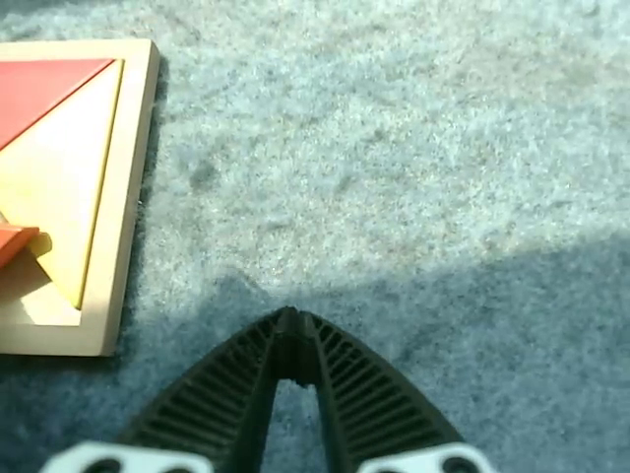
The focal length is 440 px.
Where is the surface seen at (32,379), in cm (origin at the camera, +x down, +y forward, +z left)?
(4.8, 14.9, 9.8)

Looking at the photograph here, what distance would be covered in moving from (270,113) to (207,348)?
8.9 cm

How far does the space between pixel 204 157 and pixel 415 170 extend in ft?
0.26

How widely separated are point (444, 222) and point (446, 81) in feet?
0.19

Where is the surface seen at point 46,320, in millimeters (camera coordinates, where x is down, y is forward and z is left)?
(27, 146, 92)

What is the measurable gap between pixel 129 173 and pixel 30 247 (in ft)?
0.14

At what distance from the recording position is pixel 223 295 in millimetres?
153

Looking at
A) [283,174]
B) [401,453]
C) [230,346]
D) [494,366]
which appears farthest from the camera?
[283,174]

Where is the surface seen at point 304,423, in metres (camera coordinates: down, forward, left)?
(0.059, 0.140, 0.007)

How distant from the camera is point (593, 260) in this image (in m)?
0.15

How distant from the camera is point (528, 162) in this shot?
15.9 cm

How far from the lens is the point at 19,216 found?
0.512 feet

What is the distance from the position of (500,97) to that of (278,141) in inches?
3.35

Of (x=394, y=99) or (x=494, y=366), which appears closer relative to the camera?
(x=494, y=366)

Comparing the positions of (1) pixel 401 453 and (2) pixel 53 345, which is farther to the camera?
(2) pixel 53 345

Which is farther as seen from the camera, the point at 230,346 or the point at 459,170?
the point at 459,170

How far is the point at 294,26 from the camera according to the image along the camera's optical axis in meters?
0.18

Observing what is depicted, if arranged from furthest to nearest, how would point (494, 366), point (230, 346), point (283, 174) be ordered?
point (283, 174) → point (494, 366) → point (230, 346)

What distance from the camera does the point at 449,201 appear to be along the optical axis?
0.517 ft

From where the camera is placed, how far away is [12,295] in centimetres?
14.9

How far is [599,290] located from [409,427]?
3.87 inches

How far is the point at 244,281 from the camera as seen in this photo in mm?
154

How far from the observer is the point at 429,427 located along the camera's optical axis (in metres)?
0.08
